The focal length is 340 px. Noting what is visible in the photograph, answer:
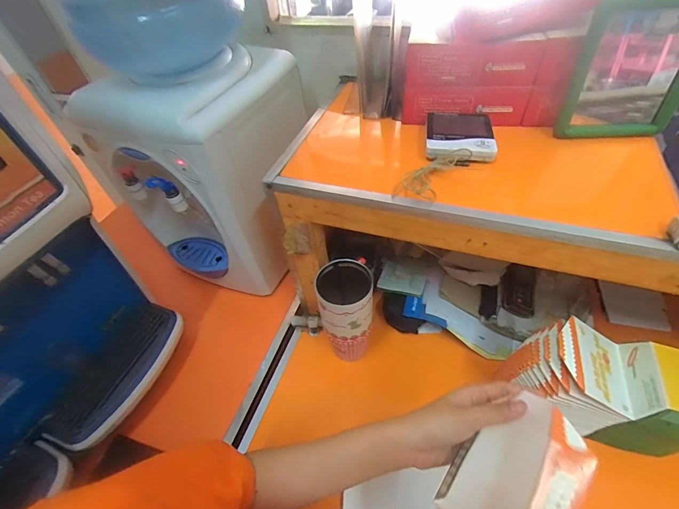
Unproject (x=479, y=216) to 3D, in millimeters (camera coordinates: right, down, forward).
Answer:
(168, -45, 411)

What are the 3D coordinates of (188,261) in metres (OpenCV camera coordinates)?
(-0.340, 0.015, 0.767)

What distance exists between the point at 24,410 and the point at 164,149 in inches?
18.37

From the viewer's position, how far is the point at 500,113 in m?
0.510

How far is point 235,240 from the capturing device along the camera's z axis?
26.31 inches

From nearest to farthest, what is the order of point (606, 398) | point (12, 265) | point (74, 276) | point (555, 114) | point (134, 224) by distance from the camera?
1. point (12, 265)
2. point (606, 398)
3. point (555, 114)
4. point (74, 276)
5. point (134, 224)

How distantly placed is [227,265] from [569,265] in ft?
1.960

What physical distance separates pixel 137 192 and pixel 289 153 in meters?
0.354

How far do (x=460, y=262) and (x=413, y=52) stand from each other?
1.262 feet

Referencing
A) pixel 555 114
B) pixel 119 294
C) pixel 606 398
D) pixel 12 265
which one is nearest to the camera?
pixel 12 265

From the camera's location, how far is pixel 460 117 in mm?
508

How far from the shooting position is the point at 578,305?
2.250 feet

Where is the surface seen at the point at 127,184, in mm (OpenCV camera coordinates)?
(-396, -130, 639)

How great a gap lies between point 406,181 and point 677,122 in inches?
16.37

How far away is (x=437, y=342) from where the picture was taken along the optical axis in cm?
68.2

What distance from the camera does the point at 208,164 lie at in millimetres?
553

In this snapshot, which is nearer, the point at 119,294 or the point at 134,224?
the point at 119,294

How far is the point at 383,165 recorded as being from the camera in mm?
626

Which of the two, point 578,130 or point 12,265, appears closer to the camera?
point 12,265

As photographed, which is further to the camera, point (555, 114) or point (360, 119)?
point (360, 119)

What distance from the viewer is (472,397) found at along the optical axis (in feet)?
1.151

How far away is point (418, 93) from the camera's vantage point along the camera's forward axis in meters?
0.522

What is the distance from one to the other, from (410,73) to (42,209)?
1.707 ft
